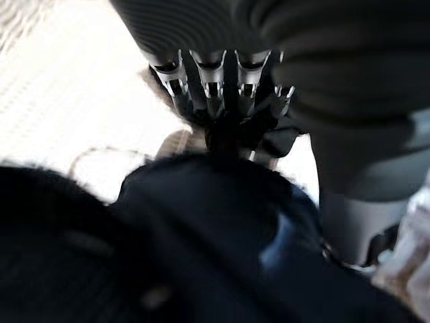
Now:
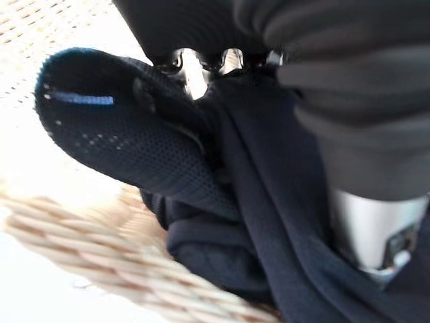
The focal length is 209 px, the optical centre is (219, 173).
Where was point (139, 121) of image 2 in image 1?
moved
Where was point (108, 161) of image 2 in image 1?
moved
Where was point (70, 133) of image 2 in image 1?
moved
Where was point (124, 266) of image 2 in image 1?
out of view
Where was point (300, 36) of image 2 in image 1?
on the gripper
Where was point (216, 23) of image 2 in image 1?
on the gripper
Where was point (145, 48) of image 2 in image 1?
on the gripper
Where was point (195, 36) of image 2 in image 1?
on the gripper
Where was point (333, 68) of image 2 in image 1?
on the gripper
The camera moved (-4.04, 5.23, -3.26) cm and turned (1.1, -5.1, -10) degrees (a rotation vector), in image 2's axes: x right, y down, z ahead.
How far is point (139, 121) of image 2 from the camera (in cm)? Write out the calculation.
Same point in image 1: it moved, so can't triangulate
Depth: about 7.8 cm
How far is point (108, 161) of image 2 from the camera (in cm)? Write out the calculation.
Same point in image 1: it moved, so can't triangulate
Depth: about 7.5 cm
